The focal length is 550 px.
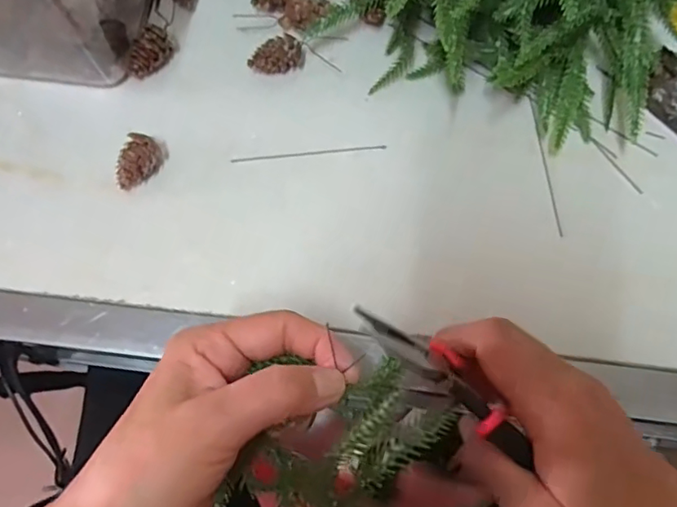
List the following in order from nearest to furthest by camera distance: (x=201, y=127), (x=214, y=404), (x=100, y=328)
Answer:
(x=214, y=404) < (x=100, y=328) < (x=201, y=127)

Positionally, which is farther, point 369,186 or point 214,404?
point 369,186

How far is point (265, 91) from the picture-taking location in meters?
0.37

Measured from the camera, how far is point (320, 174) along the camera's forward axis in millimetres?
355

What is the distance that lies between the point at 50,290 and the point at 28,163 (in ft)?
0.29

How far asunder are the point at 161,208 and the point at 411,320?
173 millimetres

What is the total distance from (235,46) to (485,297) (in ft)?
0.78

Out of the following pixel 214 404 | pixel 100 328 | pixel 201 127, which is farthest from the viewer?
pixel 201 127

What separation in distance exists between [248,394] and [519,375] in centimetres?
11.1

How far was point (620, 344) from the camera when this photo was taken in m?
0.32

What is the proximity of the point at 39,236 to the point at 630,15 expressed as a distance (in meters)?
0.39

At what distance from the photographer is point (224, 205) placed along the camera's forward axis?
13.78 inches

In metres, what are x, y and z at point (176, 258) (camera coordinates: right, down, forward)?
(-0.101, 0.003, 0.343)

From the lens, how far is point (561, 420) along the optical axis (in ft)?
0.72

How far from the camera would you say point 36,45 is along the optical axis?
1.125 feet

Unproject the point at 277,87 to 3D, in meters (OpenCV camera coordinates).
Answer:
(-0.041, -0.113, 0.373)

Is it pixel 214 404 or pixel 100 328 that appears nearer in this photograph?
pixel 214 404

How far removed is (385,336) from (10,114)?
30.8 cm

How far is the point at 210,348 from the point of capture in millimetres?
236

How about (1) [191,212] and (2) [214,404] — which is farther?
(1) [191,212]

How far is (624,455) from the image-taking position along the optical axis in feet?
0.74

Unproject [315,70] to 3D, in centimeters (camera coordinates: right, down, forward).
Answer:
(-1.6, -12.5, 37.7)

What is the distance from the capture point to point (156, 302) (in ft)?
1.10
